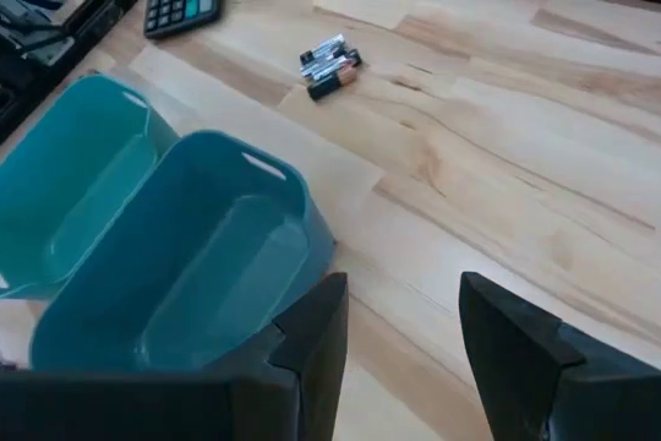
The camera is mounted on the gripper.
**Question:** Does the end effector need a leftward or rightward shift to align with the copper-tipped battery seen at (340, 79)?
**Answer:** Pretty sure it's left.

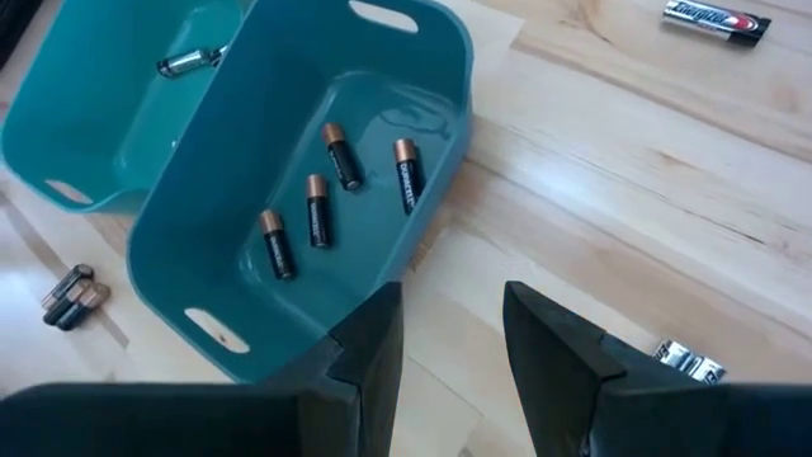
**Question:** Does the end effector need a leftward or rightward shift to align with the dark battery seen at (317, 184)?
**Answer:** Pretty sure it's left.

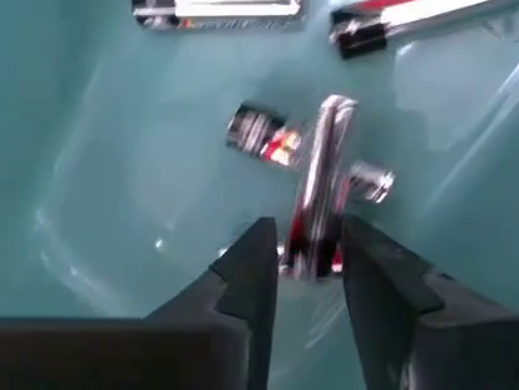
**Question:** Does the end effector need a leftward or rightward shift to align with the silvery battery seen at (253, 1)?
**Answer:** Pretty sure it's left.

